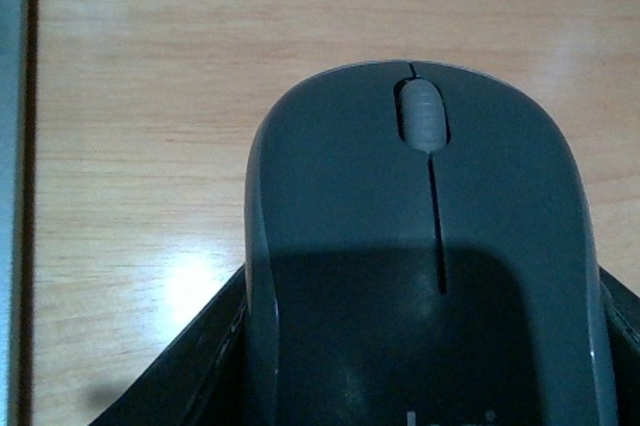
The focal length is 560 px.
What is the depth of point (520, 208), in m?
0.084
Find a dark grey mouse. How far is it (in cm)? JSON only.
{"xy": [426, 326], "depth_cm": 7.3}
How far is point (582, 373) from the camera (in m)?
0.073
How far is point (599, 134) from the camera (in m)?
0.160
